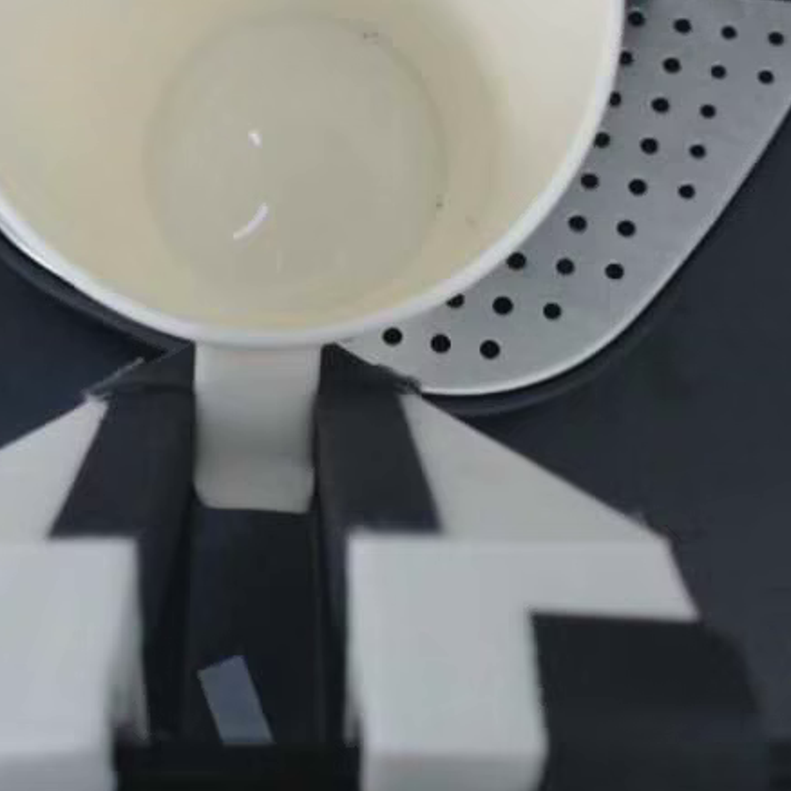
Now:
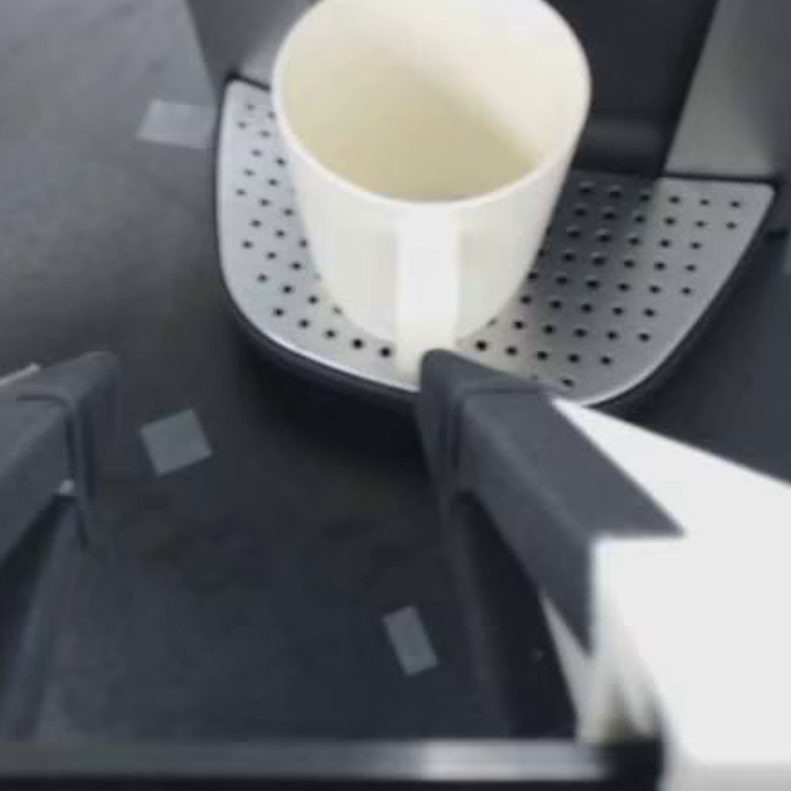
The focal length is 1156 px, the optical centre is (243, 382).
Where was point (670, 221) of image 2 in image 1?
[673, 65]
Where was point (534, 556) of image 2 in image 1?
on the gripper
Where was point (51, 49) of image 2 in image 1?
out of view
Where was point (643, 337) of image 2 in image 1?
[612, 266]
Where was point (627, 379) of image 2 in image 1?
[582, 344]
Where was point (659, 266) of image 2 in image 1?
[647, 143]
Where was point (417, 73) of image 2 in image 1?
out of view
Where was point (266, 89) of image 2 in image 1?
out of view
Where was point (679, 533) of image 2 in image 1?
on the gripper
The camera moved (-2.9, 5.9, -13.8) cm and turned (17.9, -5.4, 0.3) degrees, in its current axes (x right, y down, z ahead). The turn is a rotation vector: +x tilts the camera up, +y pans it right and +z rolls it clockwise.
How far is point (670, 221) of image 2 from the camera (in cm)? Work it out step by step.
In image 1: (673, 65)
Lens distortion: small
Without the rotation = (673, 65) rotated by (-17.9, 5.4, -0.3) degrees = (784, 426)
Shift in y = 426 - 221 = 205 px
Pixels from centre = 426 - 382 = 44 px
Depth = (focal length * move down - pixels from centre * move ahead) / shift = (1156 * 5.9 - 44 * (-13.8)) / 205 = (6820.4 - (-607.2)) / 205 = 7427.6 / 205 = 36.2 cm
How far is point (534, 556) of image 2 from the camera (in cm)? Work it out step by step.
In image 1: it moves with the camera, so can't triangulate
Estimated depth ≈ 7.9 cm
